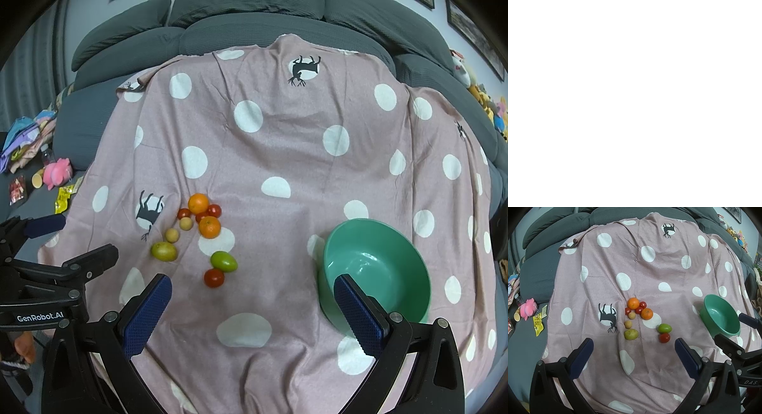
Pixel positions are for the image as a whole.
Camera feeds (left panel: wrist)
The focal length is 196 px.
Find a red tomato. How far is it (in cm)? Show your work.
Location: (214, 278)
Edges: (214, 268), (214, 288)
Apparent size = 288 − 268 = 20 px
True size ≈ 3.0 cm
Depth = focal length × true size ÷ apparent size = 196 × 3.0 ÷ 20 = 29.4 cm
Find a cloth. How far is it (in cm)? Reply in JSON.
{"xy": [285, 143], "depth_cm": 39.7}
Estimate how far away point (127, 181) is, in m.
0.386
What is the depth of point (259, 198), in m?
0.402
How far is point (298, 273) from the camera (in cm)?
28.8
